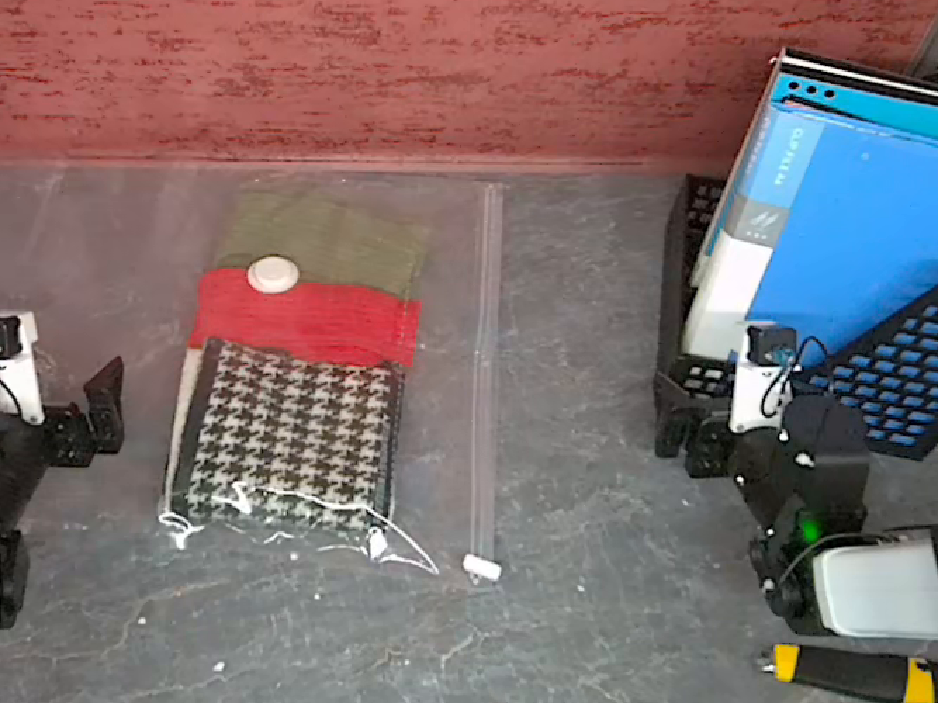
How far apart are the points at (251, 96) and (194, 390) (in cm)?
38.1
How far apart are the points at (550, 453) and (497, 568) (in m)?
0.150
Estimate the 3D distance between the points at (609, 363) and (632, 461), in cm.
11.5
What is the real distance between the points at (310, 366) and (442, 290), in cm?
18.5
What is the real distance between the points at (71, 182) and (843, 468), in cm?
88.2
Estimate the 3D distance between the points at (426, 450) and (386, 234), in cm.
27.0
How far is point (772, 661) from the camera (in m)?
0.860
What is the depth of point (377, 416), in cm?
96.8
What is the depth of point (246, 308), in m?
1.050
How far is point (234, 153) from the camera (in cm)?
126.7
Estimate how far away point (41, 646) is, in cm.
87.1
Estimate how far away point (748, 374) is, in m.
0.827
